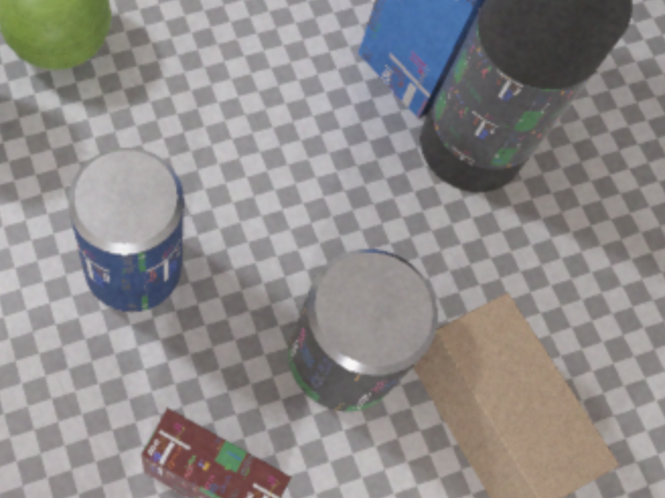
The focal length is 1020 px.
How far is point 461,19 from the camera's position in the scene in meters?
0.635

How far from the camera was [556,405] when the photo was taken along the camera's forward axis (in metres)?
0.616

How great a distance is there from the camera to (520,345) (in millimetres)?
625

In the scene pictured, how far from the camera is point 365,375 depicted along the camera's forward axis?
1.886 feet

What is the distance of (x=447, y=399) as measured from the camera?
65.6 centimetres

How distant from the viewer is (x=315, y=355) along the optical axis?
59.3cm

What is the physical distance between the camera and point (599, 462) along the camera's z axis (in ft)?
1.994

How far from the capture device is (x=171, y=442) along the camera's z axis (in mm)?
574

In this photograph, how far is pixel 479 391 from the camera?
0.611m
